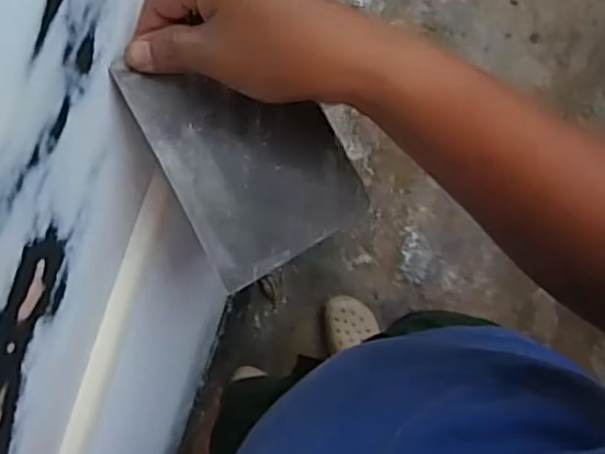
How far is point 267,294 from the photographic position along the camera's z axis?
1411 millimetres

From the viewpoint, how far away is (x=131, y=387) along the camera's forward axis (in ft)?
1.361

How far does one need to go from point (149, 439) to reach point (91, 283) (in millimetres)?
129

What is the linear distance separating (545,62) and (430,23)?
284mm

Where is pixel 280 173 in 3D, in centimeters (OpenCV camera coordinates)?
(-1.2, -3.0, 36.3)

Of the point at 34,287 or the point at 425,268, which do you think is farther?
the point at 425,268

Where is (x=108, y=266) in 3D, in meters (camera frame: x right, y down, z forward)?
(-0.115, 0.023, 0.390)

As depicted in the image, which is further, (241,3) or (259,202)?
(259,202)

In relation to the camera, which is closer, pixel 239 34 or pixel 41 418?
pixel 239 34

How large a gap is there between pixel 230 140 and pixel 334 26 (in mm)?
90

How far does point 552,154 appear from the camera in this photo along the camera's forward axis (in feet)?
1.042

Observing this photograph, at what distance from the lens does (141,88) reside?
36.1cm

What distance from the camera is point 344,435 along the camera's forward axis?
0.377 metres

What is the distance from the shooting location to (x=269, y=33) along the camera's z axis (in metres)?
0.321

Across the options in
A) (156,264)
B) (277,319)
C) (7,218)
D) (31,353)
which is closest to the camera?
(7,218)

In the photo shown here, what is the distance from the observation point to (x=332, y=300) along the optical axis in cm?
143.4

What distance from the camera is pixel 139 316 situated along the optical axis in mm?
411

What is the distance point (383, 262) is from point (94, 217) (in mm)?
1163

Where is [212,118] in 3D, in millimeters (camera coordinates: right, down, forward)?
(-50, -61, 368)

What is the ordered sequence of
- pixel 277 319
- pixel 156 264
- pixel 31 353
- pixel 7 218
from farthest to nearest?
1. pixel 277 319
2. pixel 156 264
3. pixel 31 353
4. pixel 7 218

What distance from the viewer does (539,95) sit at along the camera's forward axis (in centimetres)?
147.8

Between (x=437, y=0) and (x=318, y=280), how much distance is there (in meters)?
0.713

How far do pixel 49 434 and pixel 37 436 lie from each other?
10 mm
